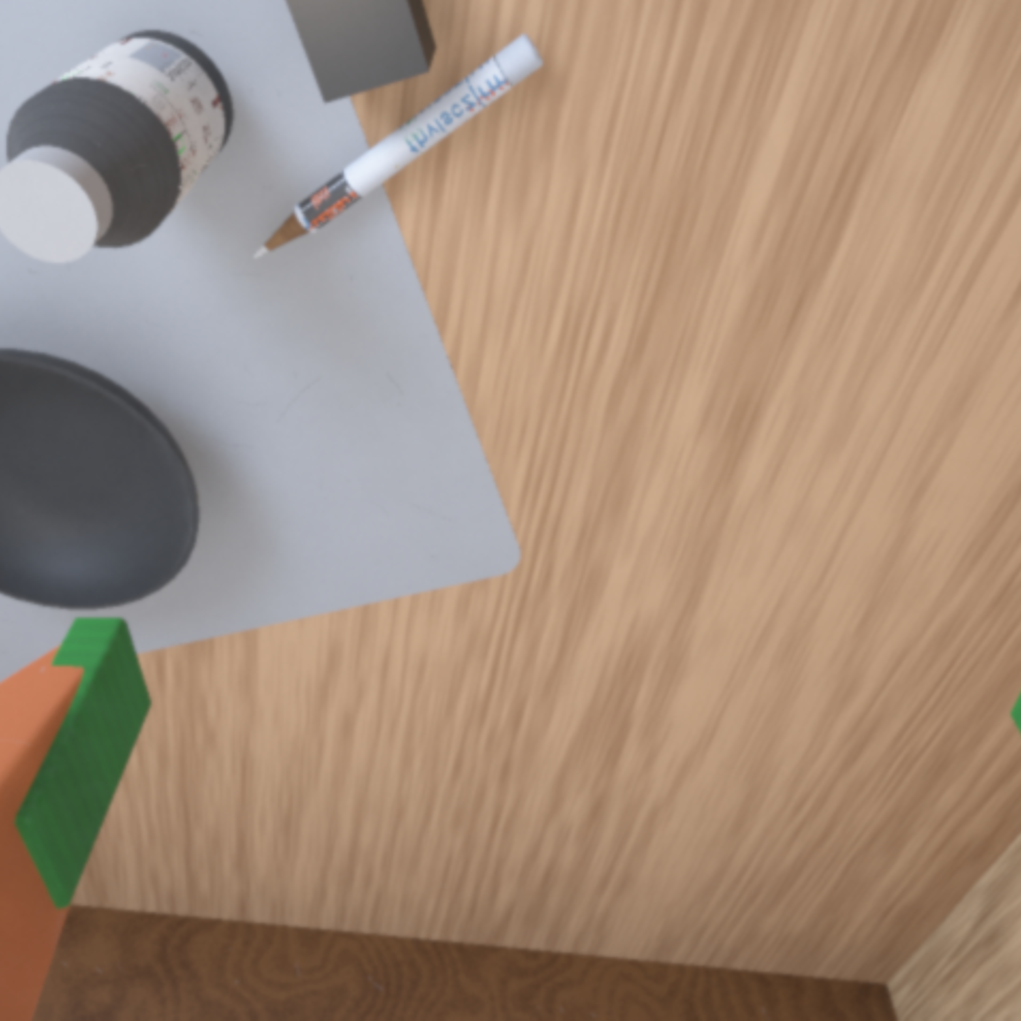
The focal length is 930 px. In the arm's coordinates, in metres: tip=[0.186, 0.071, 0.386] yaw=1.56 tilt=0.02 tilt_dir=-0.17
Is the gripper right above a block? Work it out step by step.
Block: pixel (362, 41)
Where the gripper would land: (539, 63)
Error right in the picture ≈ -0.061 m
Error up in the picture ≈ 0.014 m
Picture right, in the arm's axes = (cos(yaw), sin(yaw)) = (cos(1.56), sin(1.56)) = (0.011, 1.000)
Picture up, in the arm's axes = (-sin(yaw), cos(yaw)) = (-1.000, 0.011)
Move = error right · picture right + error up · picture up = -0.061 · (0.011, 1.000) + 0.014 · (-1.000, 0.011) = (-0.015, -0.061) m
New position = tip + move = (0.186, 0.071) + (-0.015, -0.061) = (0.171, 0.010) m
Distance to move = √((-0.015)² + (-0.061)²) = 0.063 m
Lined up (within 0.02 m)? 0.063 ≥ 0.02, so no
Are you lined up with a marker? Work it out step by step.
Marker: pixel (411, 139)
Where the gripper would land: (539, 63)
Error right in the picture ≈ -0.049 m
Error up in the picture ≈ -0.025 m
Picture right, in the arm's axes = (cos(yaw), sin(yaw)) = (cos(1.56), sin(1.56)) = (0.011, 1.000)
Picture up, in the arm's axes = (-sin(yaw), cos(yaw)) = (-1.000, 0.011)
Move = error right · picture right + error up · picture up = -0.049 · (0.011, 1.000) + (-0.025) · (-1.000, 0.011) = (0.024, -0.049) m
New position = tip + move = (0.186, 0.071) + (0.024, -0.049) = (0.210, 0.022) m
Distance to move = √(0.024² + (-0.049)²) = 0.055 m
Lined up (within 0.02 m)? 0.055 ≥ 0.02, so no
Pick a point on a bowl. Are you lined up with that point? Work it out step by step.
Bowl: pixel (35, 477)
Where the gripper would land: (539, 63)
Error right in the picture ≈ -0.249 m
Error up in the picture ≈ -0.195 m
Picture right, in the arm's axes = (cos(yaw), sin(yaw)) = (cos(1.56), sin(1.56)) = (0.011, 1.000)
Picture up, in the arm's axes = (-sin(yaw), cos(yaw)) = (-1.000, 0.011)
Move = error right · picture right + error up · picture up = -0.249 · (0.011, 1.000) + (-0.195) · (-1.000, 0.011) = (0.192, -0.251) m
New position = tip + move = (0.186, 0.071) + (0.192, -0.251) = (0.378, -0.180) m
Distance to move = √(0.192² + (-0.251)²) = 0.316 m
Lined up (within 0.02 m)? 0.316 ≥ 0.02, so no
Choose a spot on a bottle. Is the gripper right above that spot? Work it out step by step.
Bottle: pixel (112, 148)
Where the gripper would land: (539, 63)
Error right in the picture ≈ -0.130 m
Error up in the picture ≈ -0.004 m
Picture right, in the arm's axes = (cos(yaw), sin(yaw)) = (cos(1.56), sin(1.56)) = (0.011, 1.000)
Picture up, in the arm's axes = (-sin(yaw), cos(yaw)) = (-1.000, 0.011)
Move = error right · picture right + error up · picture up = -0.130 · (0.011, 1.000) + (-0.004) · (-1.000, 0.011) = (0.003, -0.130) m
New position = tip + move = (0.186, 0.071) + (0.003, -0.130) = (0.189, -0.059) m
Distance to move = √(0.003² + (-0.130)²) = 0.130 m
Lined up (within 0.02 m)? 0.130 ≥ 0.02, so no
